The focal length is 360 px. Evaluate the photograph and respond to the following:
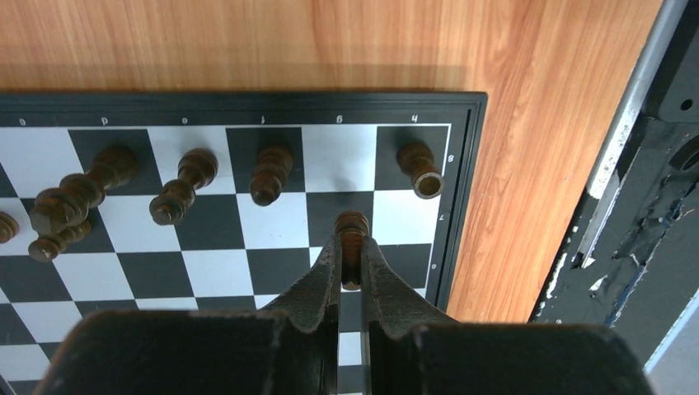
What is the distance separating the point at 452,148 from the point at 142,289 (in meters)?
0.194

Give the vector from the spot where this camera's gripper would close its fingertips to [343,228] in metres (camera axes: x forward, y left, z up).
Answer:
(0.014, 0.004, 0.005)

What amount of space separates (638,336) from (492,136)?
0.237 metres

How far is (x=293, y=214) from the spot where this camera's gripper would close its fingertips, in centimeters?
5.4

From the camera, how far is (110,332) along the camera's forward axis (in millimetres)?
34

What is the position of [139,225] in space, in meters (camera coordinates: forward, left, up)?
(0.188, 0.115, -0.013)

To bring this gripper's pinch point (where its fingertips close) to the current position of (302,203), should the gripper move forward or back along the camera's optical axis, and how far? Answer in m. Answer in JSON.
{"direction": "forward", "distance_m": 0.039}

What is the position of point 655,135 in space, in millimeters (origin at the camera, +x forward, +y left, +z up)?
(206, -175, 38)

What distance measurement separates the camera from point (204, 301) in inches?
8.57

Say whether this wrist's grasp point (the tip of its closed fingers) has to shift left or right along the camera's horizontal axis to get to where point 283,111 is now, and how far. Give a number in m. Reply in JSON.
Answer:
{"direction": "left", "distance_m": 0.032}

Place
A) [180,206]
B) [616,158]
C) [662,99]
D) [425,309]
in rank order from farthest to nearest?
[616,158]
[662,99]
[180,206]
[425,309]

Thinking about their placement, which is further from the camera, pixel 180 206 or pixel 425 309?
pixel 180 206

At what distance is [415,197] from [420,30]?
83 mm

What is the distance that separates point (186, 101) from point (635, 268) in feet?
1.014

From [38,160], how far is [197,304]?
11.2cm

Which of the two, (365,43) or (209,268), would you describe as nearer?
(365,43)

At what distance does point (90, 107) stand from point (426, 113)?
0.152 metres

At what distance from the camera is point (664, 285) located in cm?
26.5

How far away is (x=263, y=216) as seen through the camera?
19.0 centimetres

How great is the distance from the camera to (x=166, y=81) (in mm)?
173

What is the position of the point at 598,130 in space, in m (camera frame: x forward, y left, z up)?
(0.201, -0.138, 0.040)

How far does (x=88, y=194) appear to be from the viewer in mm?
139

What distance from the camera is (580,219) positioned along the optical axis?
0.764 ft

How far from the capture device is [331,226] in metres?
0.197

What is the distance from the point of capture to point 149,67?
6.66 inches

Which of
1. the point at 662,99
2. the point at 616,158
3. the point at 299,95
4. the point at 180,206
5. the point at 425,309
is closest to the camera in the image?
the point at 425,309

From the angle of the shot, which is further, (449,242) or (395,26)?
(449,242)
